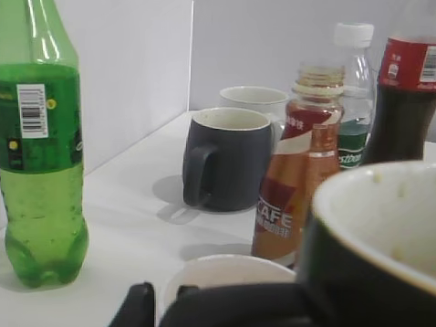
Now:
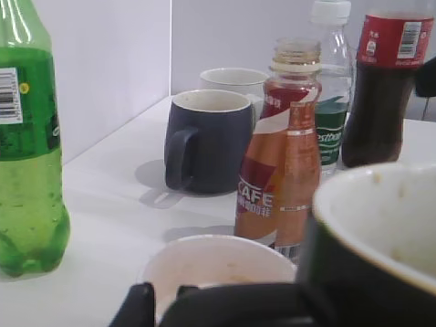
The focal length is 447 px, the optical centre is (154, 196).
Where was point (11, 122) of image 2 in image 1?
[37, 137]
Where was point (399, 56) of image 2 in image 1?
[421, 79]
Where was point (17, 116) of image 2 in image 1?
[43, 131]
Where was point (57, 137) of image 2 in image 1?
[79, 152]
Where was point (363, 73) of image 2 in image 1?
[384, 95]
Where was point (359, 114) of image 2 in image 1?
[380, 136]
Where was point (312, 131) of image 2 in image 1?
[334, 153]
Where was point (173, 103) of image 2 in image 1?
[193, 120]
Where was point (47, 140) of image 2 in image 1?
[71, 154]
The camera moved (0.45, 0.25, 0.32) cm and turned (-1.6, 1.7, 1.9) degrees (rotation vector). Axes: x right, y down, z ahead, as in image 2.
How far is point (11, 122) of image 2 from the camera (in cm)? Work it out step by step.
Same point in image 1: (37, 137)
Lens distortion: small
Corrected for the turn = (37, 137) rotated by (1.6, -1.7, -1.9) degrees = (20, 128)
Disparity in x = 20 - 11 = 9 px, too small to triangulate
Depth ≈ 27.5 cm
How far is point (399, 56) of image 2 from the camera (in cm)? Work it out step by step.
Same point in image 1: (421, 79)
Lens distortion: small
Corrected for the turn = (421, 79) rotated by (1.6, -1.7, -1.9) degrees = (401, 59)
Disparity in y = 59 - 56 = 3 px, too small to triangulate
Depth ≈ 43.5 cm
